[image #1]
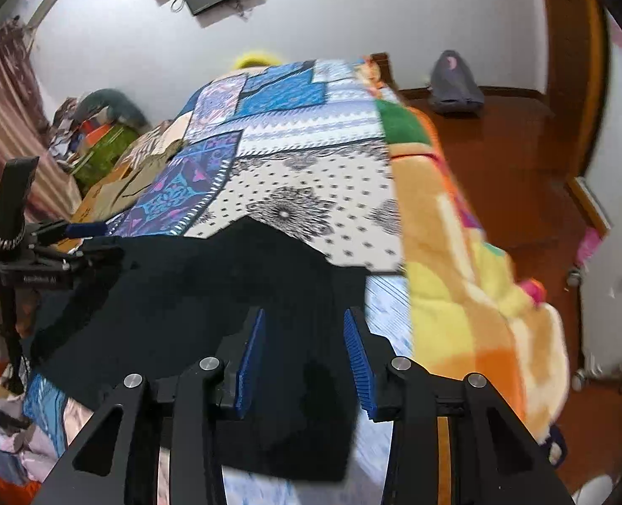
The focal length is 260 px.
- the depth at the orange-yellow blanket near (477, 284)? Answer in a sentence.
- The distance from the camera to the orange-yellow blanket near (477, 284) comes out to 19.7 centimetres.
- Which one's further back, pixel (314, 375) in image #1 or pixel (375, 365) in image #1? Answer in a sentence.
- Measured from the camera, the farther of pixel (314, 375) in image #1 and pixel (375, 365) in image #1 is pixel (314, 375) in image #1.
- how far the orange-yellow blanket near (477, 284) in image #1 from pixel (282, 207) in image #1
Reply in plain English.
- Straight-line distance, the orange-yellow blanket near (477, 284) in image #1 to pixel (282, 207) in image #1: 21.9 centimetres.
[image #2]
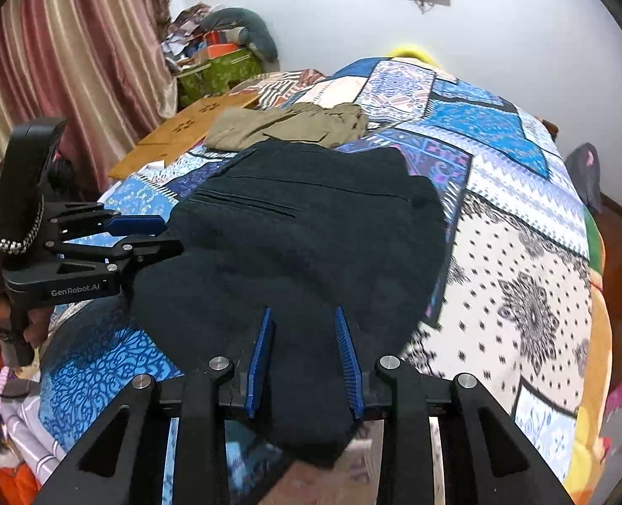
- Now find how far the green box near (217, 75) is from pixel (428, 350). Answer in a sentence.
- The straight-line distance between pixel (428, 350) and the green box near (217, 75) is 169.9 centimetres.
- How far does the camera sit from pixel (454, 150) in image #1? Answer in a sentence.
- The distance from the camera to pixel (454, 150) in image #1 comes out to 103.4 centimetres.
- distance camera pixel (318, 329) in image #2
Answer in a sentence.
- The range from the camera to pixel (318, 329) in image #2 is 11.7 centimetres.
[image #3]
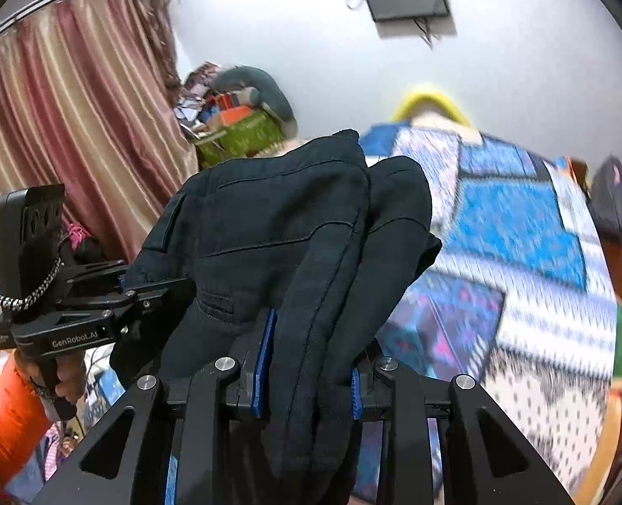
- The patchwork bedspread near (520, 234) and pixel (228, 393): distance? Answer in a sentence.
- The real-world distance between the patchwork bedspread near (520, 234) and pixel (228, 393) is approximately 42.5 centimetres.
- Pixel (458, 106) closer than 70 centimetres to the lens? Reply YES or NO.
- NO
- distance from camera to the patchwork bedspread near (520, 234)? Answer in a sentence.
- The scene depth at the patchwork bedspread near (520, 234) is 30.1 centimetres.
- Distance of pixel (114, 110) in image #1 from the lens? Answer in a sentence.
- The distance between the lens and pixel (114, 110) in image #1 is 120.4 centimetres.
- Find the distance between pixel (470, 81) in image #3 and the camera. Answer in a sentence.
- Pixel (470, 81) in image #3 is at a depth of 94.1 centimetres.
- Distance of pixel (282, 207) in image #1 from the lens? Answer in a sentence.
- Looking through the camera, pixel (282, 207) in image #1 is about 28.7 centimetres away.
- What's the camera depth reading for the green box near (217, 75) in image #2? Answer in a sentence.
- The green box near (217, 75) in image #2 is at a depth of 122.8 centimetres.
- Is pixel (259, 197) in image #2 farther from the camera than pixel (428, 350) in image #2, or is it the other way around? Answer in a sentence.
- Of pixel (259, 197) in image #2 and pixel (428, 350) in image #2, the one sitting further away is pixel (259, 197) in image #2.
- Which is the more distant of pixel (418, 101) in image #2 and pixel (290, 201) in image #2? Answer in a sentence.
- Between pixel (290, 201) in image #2 and pixel (418, 101) in image #2, the one that lies farther from the camera is pixel (418, 101) in image #2.
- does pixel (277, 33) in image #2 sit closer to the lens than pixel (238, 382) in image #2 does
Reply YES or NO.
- NO
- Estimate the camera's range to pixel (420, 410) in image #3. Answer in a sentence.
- Pixel (420, 410) in image #3 sits 5.4 centimetres from the camera.
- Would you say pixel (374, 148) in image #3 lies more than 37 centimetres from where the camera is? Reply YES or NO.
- YES
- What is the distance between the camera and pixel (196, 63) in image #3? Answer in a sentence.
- In camera coordinates, pixel (196, 63) in image #3 has a depth of 154.4 centimetres.
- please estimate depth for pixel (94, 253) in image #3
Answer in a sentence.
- The camera sees pixel (94, 253) in image #3 at a depth of 98.5 centimetres.
